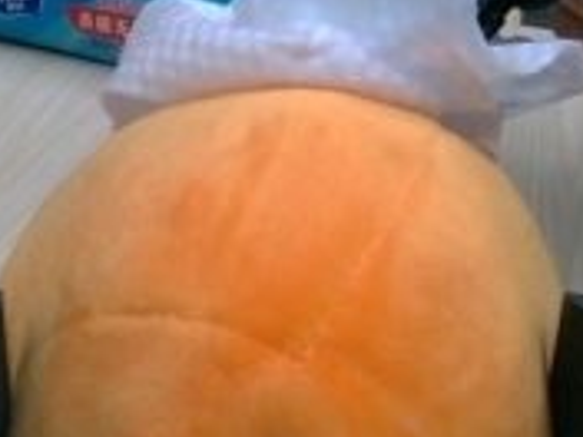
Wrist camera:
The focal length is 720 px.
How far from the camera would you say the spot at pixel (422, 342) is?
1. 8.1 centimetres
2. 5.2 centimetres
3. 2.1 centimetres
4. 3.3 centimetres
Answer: 1
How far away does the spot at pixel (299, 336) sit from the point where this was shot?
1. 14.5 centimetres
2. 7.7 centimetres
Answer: 2
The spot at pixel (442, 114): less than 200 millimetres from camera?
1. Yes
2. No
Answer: 1
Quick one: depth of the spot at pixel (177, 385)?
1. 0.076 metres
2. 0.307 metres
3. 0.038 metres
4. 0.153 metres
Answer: 1
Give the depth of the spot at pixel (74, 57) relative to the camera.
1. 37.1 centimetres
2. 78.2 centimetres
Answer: 1
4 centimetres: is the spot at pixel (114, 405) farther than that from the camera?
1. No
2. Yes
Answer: 2
